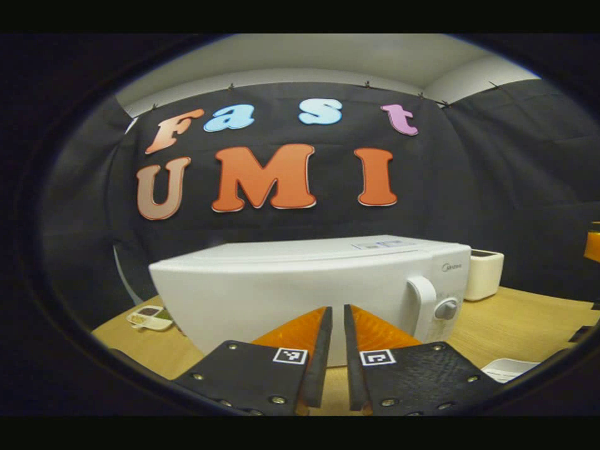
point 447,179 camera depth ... 59.7 cm
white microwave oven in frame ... 1
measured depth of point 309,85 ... 76.1 cm
